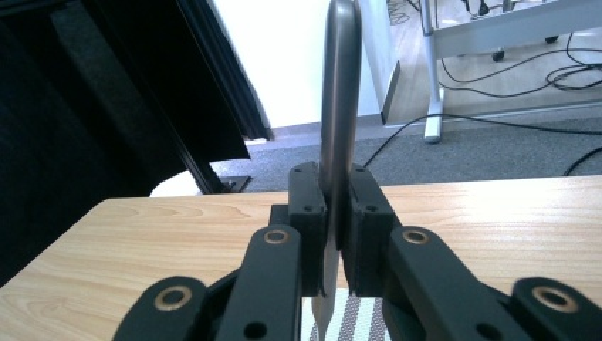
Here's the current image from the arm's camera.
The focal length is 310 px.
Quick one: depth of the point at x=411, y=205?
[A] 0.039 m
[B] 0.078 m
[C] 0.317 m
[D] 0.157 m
C
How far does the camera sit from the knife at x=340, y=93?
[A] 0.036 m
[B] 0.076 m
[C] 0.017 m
B
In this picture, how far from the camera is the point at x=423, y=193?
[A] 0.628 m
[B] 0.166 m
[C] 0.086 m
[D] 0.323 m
D
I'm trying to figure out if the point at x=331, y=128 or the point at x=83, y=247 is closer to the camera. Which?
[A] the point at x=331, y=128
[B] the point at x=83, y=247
A
